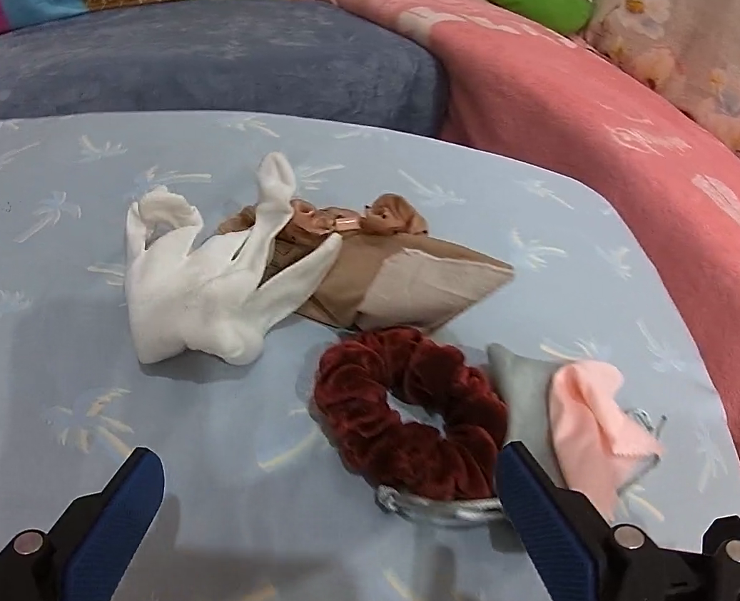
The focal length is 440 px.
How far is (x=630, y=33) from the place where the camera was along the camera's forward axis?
816 millimetres

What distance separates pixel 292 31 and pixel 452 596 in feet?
2.291

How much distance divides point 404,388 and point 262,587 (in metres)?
0.097

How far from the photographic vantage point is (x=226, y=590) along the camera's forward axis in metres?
0.122

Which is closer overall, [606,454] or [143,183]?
[606,454]

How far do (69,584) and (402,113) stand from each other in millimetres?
679

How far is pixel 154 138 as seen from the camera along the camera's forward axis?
0.290m

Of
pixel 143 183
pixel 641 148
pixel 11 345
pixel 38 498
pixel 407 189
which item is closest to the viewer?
pixel 38 498

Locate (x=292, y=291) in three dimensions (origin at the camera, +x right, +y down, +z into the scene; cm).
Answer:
(-3.3, -0.4, 18.5)

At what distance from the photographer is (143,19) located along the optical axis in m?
0.531

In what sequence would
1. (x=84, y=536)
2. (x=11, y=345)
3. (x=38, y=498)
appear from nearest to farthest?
1. (x=84, y=536)
2. (x=38, y=498)
3. (x=11, y=345)

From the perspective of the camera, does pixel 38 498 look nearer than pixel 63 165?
Yes

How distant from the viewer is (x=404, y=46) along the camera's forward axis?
598mm

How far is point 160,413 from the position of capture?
0.160 metres

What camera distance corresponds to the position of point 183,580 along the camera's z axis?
120mm

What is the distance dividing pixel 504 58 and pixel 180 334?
571 millimetres

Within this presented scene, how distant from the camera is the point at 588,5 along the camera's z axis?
0.868 metres

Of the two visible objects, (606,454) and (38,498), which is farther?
(606,454)

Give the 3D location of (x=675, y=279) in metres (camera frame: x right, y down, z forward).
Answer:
(0.328, -0.028, 0.387)

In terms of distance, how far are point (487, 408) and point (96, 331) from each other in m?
0.177

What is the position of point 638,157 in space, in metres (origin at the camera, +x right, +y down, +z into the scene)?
(0.301, -0.162, 0.406)

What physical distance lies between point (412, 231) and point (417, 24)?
0.577 metres

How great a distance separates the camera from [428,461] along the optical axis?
0.498 feet
